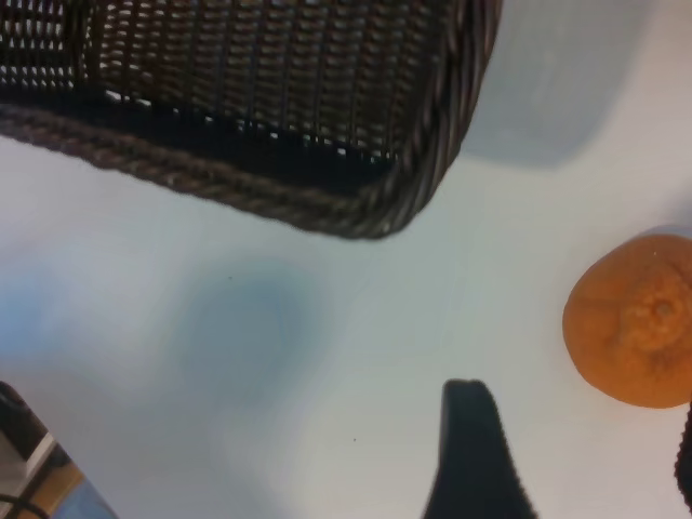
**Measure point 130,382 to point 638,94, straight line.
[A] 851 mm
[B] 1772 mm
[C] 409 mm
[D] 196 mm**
[C] 409 mm

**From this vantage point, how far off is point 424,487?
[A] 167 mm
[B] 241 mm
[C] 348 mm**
[C] 348 mm

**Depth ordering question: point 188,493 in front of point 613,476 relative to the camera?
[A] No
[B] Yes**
[A] No

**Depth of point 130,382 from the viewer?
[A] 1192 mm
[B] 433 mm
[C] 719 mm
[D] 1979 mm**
[B] 433 mm

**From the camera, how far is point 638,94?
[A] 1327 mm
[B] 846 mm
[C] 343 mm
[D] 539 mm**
[C] 343 mm

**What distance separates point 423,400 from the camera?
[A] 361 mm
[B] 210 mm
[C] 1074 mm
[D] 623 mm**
[A] 361 mm

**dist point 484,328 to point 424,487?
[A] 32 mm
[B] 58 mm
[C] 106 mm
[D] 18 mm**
[C] 106 mm

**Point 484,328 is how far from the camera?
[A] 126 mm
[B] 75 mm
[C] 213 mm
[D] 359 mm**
[D] 359 mm

